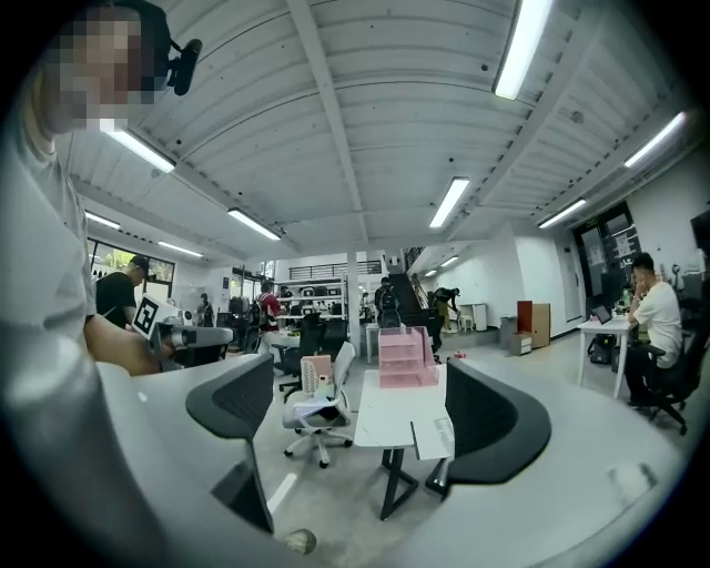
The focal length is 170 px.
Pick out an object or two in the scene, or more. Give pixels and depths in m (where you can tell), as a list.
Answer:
- organizer (403,356): 0.822 m
- notebook (434,436)

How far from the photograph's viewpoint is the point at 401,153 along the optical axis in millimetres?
1671

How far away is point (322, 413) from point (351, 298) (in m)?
3.33

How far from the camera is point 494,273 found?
3.60m

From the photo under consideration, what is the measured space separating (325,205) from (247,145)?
1527mm

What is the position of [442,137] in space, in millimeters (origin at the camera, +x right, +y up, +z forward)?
(938, 1557, 1378)

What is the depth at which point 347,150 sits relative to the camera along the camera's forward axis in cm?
144.6

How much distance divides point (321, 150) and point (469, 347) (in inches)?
190.55

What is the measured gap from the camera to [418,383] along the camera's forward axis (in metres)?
0.79

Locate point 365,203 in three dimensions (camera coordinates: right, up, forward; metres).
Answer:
(0.163, 1.300, 2.713)

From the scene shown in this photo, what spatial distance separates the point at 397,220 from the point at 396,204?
0.58m

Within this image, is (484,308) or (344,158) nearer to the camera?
(344,158)

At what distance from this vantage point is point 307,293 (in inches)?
155.61

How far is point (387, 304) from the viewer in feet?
9.83

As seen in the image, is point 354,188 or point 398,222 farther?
point 398,222

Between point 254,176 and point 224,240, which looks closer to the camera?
point 254,176

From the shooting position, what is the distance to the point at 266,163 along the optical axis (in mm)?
1659

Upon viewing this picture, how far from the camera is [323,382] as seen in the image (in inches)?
49.90
